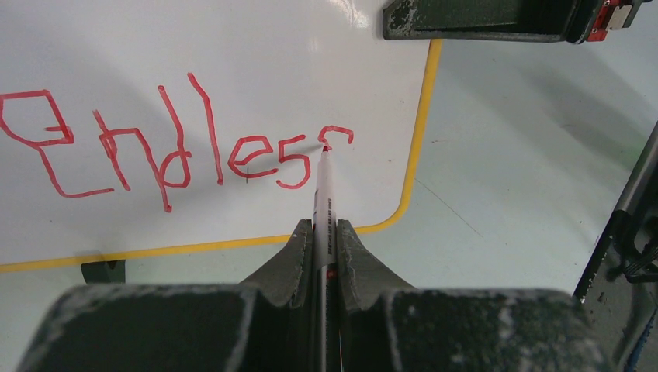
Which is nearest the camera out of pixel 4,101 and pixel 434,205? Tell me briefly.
Pixel 4,101, it seems.
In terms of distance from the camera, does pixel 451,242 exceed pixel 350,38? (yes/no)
yes
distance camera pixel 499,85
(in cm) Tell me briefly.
I'd estimate 31.6 cm.
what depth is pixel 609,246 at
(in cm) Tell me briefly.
Looks like 29.2 cm.
